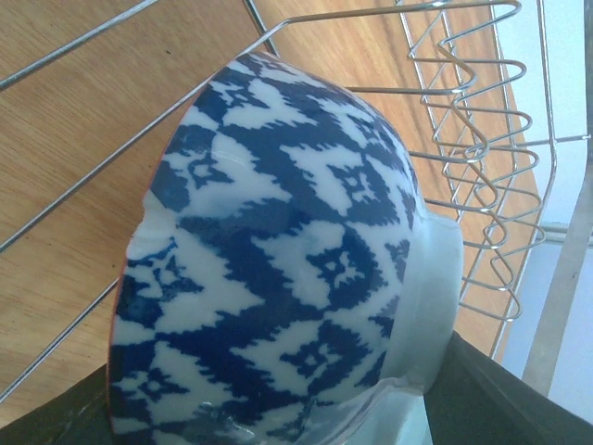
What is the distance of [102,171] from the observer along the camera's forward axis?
13.5 centimetres

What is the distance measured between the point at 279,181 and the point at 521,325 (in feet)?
2.202

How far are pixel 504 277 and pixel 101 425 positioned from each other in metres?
0.550

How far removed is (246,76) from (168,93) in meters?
0.090

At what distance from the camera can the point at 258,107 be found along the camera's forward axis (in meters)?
0.069

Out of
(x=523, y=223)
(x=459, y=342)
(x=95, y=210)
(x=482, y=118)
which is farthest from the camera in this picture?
(x=523, y=223)

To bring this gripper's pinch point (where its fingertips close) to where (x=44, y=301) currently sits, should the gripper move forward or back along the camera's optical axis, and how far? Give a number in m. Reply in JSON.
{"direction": "forward", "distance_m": 0.030}

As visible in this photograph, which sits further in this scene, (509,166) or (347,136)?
(509,166)

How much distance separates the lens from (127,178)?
0.142m

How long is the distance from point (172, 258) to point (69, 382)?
0.113 metres

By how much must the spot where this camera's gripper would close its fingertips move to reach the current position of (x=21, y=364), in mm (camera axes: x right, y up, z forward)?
(-94, -16, 28)

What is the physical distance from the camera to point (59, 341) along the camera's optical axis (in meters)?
0.128

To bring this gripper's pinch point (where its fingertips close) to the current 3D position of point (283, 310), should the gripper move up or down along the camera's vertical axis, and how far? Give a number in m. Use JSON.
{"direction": "up", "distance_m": 0.019}

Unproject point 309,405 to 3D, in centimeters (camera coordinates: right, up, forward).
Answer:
(0.3, -3.3, 6.4)

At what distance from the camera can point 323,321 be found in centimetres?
6.1

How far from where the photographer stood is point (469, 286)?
1.354ft

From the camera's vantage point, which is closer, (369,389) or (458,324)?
(369,389)

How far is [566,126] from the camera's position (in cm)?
46.3

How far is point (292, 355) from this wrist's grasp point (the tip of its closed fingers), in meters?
0.037

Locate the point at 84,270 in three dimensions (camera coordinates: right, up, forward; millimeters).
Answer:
(-77, -19, 134)

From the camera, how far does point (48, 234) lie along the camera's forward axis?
125 mm

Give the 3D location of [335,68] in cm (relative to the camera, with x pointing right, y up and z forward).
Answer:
(2.5, 9.2, 22.0)

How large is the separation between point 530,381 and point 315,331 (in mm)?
209

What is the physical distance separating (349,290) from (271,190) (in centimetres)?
2.2

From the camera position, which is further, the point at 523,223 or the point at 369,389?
the point at 523,223

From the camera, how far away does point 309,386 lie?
6.2 centimetres

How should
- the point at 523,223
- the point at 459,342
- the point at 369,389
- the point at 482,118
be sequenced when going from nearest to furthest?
1. the point at 369,389
2. the point at 459,342
3. the point at 482,118
4. the point at 523,223
